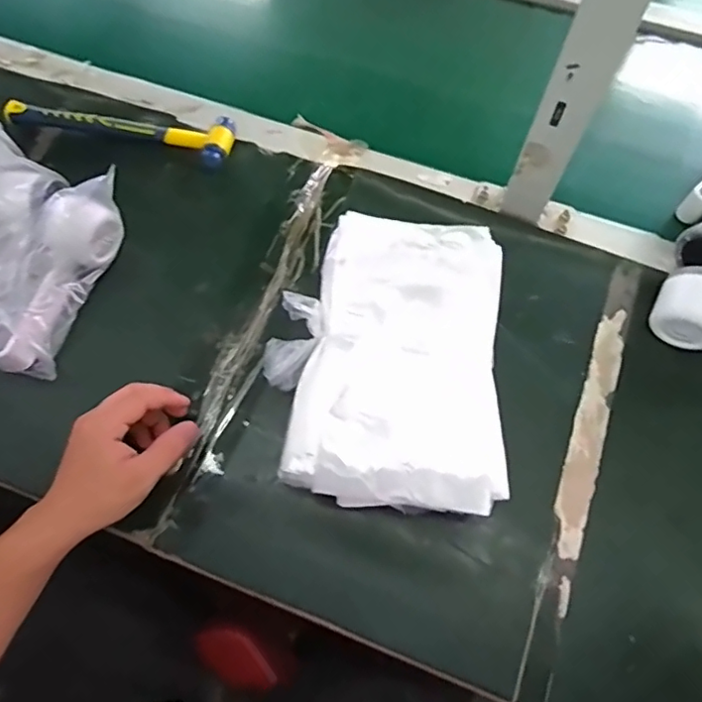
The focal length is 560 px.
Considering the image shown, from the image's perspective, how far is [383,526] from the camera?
46.1 centimetres

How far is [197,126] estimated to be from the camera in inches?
23.88

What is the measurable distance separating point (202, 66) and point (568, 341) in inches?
63.70

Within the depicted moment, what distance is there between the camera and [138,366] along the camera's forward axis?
501 millimetres

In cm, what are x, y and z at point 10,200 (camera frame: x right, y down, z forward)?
(-30.1, -13.3, 49.8)

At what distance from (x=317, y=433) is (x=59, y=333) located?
26.2 centimetres

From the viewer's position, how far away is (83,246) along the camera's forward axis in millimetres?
506

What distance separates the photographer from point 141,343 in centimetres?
51.3

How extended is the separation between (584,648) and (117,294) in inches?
21.29

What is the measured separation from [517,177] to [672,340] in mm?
202

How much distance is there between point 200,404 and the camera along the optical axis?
49.8 cm

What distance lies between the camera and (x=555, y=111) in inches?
17.31

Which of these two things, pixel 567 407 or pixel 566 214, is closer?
pixel 567 407

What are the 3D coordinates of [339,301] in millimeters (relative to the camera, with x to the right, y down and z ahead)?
(-10, -41, 472)

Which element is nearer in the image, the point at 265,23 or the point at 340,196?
the point at 340,196

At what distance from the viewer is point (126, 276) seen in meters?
0.551

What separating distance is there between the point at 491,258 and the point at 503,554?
0.811 feet

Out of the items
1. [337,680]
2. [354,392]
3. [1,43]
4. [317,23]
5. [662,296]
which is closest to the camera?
[354,392]

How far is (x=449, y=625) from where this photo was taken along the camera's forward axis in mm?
426

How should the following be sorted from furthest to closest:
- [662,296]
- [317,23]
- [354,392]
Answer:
[317,23], [662,296], [354,392]

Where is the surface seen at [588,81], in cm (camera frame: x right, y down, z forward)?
(17.3, -19.6, 41.0)

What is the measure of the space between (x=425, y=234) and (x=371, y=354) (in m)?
0.121

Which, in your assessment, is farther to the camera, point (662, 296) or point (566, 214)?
point (566, 214)
